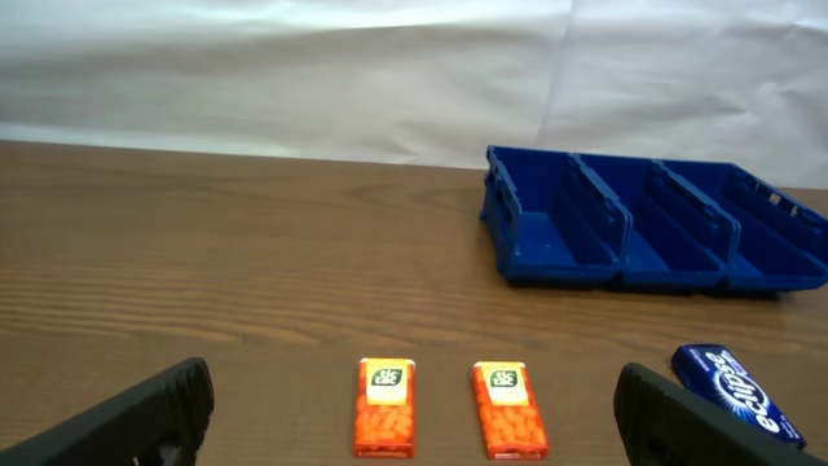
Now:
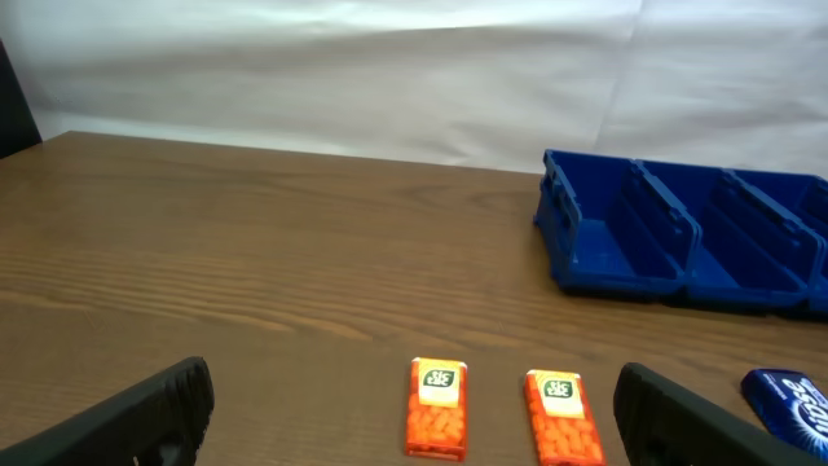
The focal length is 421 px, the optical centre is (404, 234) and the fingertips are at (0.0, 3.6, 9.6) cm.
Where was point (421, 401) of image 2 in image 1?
[369, 401]
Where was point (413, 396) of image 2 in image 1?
[361, 397]
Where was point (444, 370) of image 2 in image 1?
[392, 369]
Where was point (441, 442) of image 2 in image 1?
[390, 440]
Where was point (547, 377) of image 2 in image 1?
[493, 368]
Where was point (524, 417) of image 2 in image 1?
[472, 409]
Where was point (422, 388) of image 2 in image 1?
[370, 389]
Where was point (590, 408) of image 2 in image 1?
[534, 395]
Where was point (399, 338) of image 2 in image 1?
[347, 340]
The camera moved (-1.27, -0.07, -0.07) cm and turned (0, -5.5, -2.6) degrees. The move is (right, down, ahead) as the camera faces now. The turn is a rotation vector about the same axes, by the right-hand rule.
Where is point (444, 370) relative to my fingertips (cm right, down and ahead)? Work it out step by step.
Match in image 1: (392, 369)
Lens distortion: small
With the camera's turn undone = (392, 369) rotated by (0, 5.5, 2.6) degrees = (426, 369)
Disparity in x = 426 - 444 = -18 px
Pixels from centre = 426 - 404 = 22 px
Depth = (focal length × move right - pixels from centre × move ahead) / disparity = (421 × (-1.27) - 22 × (-0.07)) / (-18) = (-534.67 - (-1.54)) / (-18) = -533.13 / (-18) = 29.6 cm
Right of the camera = (x - centre x) × depth / focal length = (444 - 404) × 29.6 / 421 = 2.8 cm
Down from the camera = (y - centre y) × depth / focal length = (370 - 234) × 29.6 / 421 = 9.6 cm
Offset = (right, down, depth) - fingertips = (2.8, 9.6, 29.6) - (0.0, 3.6, 9.6) = (2.8, 6.0, 20.0) cm
Is that point where the fingertips would close? no
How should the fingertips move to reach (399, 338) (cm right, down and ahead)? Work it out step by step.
Match in image 1: (347, 340)
Lens distortion: small
With the camera's turn undone = (347, 340) rotated by (0, 5.5, 2.6) degrees = (383, 337)
Disparity in x = 383 - 399 = -16 px
Pixels from centre = 383 - 404 = -21 px
Depth = (focal length × move right - pixels from centre × move ahead) / disparity = (421 × (-1.27) - (-21) × (-0.07)) / (-16) = (-534.67 - 1.47) / (-16) = -536.14 / (-16) = 33.5 cm
Right of the camera = (x - centre x) × depth / focal length = (399 - 404) × 33.5 / 421 = -0.4 cm
Down from the camera = (y - centre y) × depth / focal length = (338 - 234) × 33.5 / 421 = 8.3 cm
Offset = (right, down, depth) - fingertips = (-0.4, 8.3, 33.5) - (0.0, 3.6, 9.6) = (-0.4, 4.7, 23.9) cm
Is that point where the fingertips would close? no
